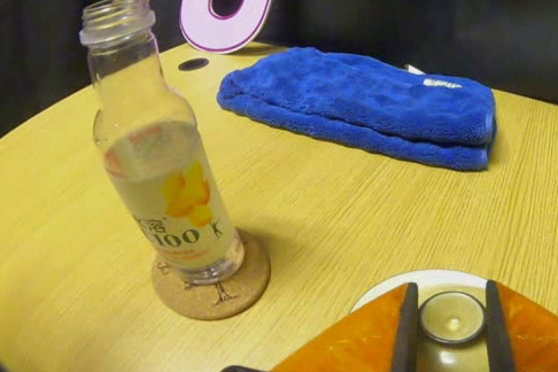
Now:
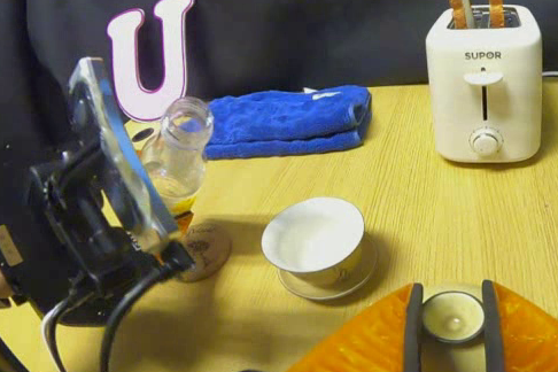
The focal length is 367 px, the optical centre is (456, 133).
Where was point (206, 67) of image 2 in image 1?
[295, 7]
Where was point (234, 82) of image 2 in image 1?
[325, 33]
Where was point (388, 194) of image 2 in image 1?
[524, 257]
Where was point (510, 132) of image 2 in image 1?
out of view
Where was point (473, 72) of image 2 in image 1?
out of view
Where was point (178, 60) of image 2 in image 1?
out of view
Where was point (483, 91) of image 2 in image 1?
out of view
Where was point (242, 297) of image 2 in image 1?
out of view
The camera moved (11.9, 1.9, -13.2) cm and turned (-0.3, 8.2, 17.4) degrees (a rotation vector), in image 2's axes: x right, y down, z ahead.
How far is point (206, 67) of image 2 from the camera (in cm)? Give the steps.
In image 1: (295, 7)
Lens distortion: too large to triangulate
Estimated depth ≈ 65.8 cm
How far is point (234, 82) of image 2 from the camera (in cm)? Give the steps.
In image 1: (325, 33)
Lens distortion: too large to triangulate
Estimated depth ≈ 68.4 cm
